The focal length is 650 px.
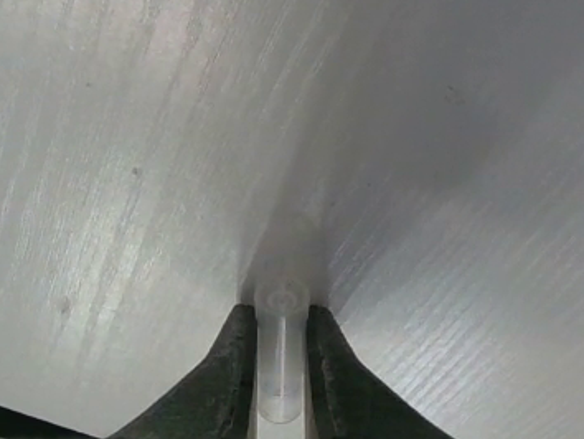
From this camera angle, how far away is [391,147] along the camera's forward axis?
0.12 m

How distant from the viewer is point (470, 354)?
5.98 inches

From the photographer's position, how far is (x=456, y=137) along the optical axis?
0.12 metres

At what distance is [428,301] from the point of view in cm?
14.2

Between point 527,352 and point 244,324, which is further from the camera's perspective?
point 527,352

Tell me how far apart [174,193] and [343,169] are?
3.4 cm

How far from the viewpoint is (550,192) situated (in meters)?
0.12

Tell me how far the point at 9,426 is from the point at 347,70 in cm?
15.0

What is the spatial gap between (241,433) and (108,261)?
74 mm

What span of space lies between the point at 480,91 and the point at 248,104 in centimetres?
4.0

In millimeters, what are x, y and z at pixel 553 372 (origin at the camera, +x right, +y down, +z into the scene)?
(63, 37, 154)

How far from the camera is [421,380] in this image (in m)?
0.16

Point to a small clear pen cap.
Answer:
(279, 357)

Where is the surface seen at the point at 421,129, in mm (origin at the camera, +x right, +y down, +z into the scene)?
(23, -16, 116)

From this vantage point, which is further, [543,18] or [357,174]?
[357,174]

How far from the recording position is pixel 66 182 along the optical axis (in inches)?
5.12

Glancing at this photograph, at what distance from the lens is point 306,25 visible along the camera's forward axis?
10.6 cm

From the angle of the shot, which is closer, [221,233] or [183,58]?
[183,58]
